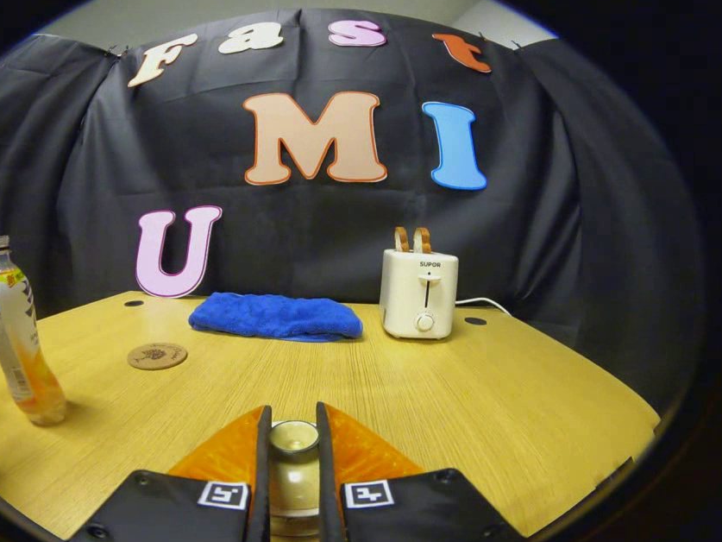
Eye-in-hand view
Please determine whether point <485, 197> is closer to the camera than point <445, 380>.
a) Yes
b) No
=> b)
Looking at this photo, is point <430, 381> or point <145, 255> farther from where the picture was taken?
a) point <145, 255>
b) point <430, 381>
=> a)
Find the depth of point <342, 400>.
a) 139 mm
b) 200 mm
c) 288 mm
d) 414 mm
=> c)
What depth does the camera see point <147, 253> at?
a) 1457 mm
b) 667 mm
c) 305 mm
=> b)
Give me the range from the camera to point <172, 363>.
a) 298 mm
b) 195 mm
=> a)
